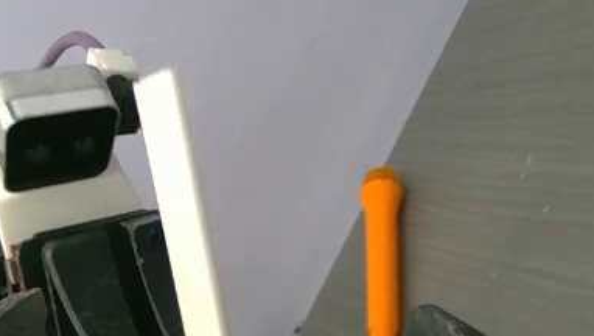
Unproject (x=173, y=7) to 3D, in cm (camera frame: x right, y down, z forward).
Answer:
(-15.2, -19.4, 83.2)

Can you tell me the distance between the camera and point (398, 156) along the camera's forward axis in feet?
2.780

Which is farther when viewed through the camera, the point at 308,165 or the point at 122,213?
the point at 308,165

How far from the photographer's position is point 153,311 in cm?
23.3

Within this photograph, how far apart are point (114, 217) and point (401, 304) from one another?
0.485m

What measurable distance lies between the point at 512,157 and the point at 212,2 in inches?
16.15

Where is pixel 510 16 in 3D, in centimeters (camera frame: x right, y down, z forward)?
(23.8, -16.8, 80.3)

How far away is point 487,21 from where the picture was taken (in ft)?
2.755

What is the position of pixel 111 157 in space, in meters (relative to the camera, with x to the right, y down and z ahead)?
(-0.073, -0.004, 0.260)

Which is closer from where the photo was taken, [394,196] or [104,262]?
[104,262]

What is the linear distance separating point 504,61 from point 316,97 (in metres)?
0.251

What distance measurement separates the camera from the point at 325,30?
917mm

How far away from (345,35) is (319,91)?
8.3 cm

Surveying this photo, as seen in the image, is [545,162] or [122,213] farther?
[545,162]

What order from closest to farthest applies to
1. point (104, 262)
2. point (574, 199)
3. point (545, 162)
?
point (104, 262)
point (574, 199)
point (545, 162)

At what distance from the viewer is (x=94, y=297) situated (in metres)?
0.225

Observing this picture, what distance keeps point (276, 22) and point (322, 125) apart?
0.147m

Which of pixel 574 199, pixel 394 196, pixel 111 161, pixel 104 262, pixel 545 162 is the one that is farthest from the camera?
pixel 394 196

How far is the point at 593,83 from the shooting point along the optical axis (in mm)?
638

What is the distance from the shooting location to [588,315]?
512 mm

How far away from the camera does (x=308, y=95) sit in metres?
0.912

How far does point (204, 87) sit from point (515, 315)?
1.540ft

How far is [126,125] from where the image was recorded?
25.8 centimetres
